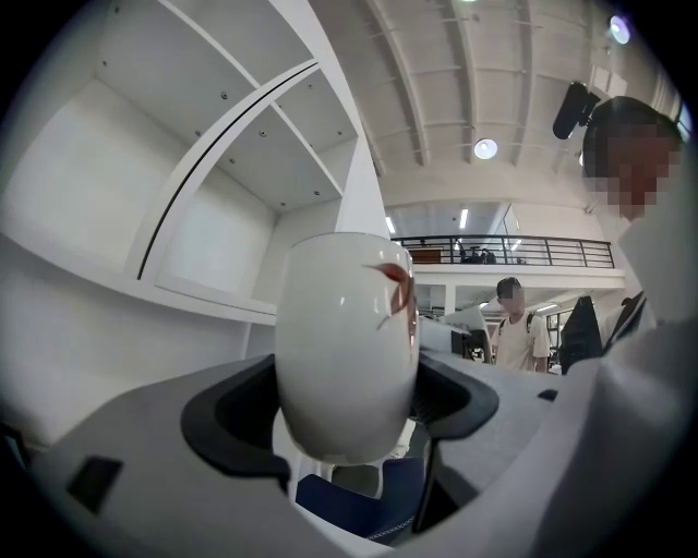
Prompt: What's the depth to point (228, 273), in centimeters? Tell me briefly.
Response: Roughly 37.3 cm from the viewpoint.

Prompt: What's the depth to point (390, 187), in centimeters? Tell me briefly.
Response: Roughly 491.9 cm from the viewpoint.

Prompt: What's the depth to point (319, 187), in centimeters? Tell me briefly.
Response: Roughly 37.1 cm from the viewpoint.

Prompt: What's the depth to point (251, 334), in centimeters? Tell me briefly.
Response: Roughly 41.1 cm from the viewpoint.

